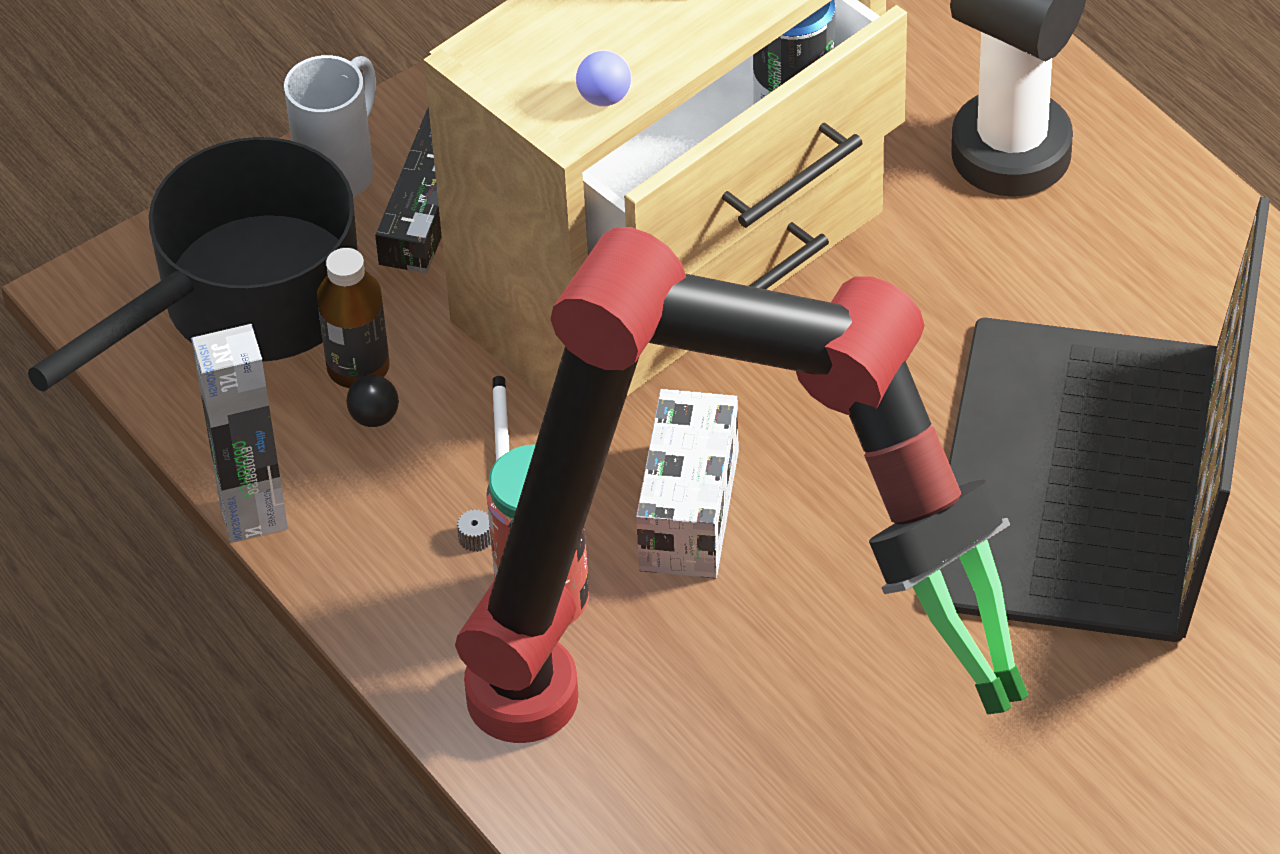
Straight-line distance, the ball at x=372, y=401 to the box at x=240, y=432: 17 cm.
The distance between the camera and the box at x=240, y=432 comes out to 332 cm.
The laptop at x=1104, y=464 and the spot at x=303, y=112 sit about 73 cm from each other.
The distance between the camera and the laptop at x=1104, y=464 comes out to 342 cm.
